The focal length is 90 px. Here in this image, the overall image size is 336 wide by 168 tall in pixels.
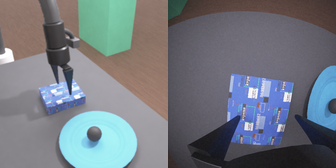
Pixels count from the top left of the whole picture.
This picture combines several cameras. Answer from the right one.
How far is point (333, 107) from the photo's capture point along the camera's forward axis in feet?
0.458

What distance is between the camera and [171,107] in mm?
162

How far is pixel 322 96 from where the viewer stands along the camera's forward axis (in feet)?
0.543

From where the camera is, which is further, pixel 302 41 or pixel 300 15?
pixel 300 15

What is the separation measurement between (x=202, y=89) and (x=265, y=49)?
0.145 meters

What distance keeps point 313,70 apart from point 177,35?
344 millimetres

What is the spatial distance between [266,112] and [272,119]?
17 mm

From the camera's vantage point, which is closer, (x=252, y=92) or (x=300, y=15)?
(x=252, y=92)

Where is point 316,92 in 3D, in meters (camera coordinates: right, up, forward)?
(0.134, -0.019, 0.156)

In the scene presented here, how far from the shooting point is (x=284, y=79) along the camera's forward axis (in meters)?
0.165

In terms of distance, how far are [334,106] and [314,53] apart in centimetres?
13.1

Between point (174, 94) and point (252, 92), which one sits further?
point (174, 94)

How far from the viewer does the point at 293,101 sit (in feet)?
0.551

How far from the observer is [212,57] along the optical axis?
16.0 centimetres

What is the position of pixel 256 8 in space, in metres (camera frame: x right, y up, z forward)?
(0.029, 0.947, 0.863)

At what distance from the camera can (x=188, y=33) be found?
6.12 inches

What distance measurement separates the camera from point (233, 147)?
0.169 m
